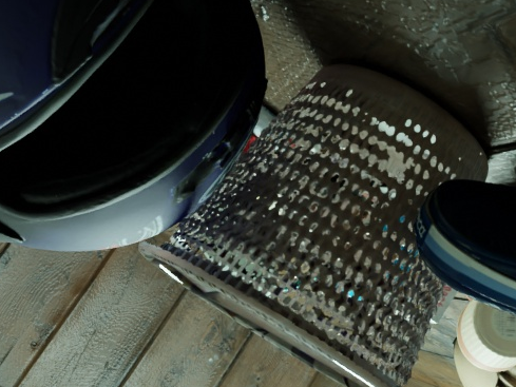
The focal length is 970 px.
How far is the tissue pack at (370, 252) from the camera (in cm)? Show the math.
Edges: (321, 236), (416, 236)
Physical size ≈ 10.1 cm
Size in the image = 416 − 321 = 95 px
Distance = focal length × physical size ÷ size in the image = 970 × 10.1 ÷ 95 = 103.1 cm
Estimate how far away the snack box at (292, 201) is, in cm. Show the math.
Edges: (300, 135), (300, 267)
Physical size ≈ 14.1 cm
Size in the image = 267 − 135 = 132 px
Distance = focal length × physical size ÷ size in the image = 970 × 14.1 ÷ 132 = 103.6 cm
